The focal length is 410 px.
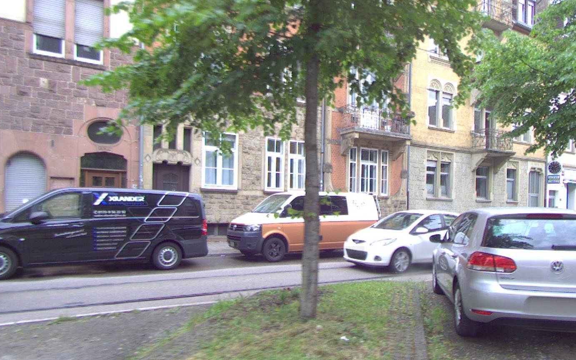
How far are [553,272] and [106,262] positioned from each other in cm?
911

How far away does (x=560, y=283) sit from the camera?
388 centimetres

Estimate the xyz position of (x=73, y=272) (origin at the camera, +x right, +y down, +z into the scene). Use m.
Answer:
(-4.27, 1.79, 8.33)

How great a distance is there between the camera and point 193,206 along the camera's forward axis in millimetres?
10090

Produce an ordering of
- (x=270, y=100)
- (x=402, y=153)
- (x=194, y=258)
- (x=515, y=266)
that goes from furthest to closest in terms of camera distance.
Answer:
(x=402, y=153) → (x=194, y=258) → (x=270, y=100) → (x=515, y=266)

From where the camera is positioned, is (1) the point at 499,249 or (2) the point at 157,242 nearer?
(1) the point at 499,249

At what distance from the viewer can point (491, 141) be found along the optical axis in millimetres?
22881

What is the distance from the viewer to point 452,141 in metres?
21.3

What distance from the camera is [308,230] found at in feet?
13.2

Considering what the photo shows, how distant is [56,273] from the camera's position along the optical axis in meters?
8.32

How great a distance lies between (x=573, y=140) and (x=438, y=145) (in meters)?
11.4

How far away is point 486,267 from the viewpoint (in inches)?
164

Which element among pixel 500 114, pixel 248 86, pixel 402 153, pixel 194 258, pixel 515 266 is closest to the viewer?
pixel 248 86

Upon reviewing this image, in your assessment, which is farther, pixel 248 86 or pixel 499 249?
pixel 499 249

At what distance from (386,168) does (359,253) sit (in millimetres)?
9201

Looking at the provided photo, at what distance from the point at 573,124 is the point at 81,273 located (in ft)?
36.5

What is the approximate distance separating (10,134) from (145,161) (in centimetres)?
371

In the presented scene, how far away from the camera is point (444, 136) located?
68.9ft

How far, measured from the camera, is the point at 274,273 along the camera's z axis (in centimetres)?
852

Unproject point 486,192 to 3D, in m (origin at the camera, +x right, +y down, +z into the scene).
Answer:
(11.20, 0.67, 22.64)

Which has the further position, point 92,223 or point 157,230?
point 157,230

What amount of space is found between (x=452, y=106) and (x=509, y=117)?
5.44 metres

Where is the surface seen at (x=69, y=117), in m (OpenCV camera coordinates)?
(-6.66, -1.82, 13.03)
